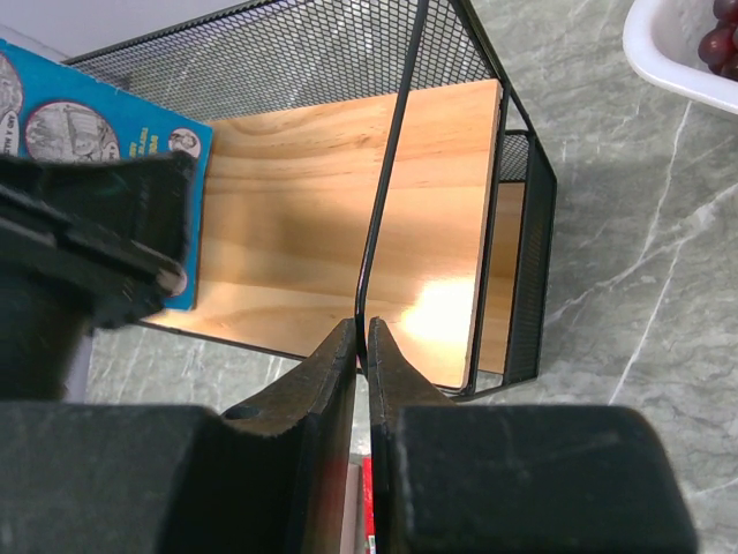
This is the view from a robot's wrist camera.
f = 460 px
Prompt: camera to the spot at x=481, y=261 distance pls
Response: About 21.5 centimetres.

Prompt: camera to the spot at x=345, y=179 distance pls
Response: About 25.7 centimetres.

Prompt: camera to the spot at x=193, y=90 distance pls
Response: About 61.0 centimetres.

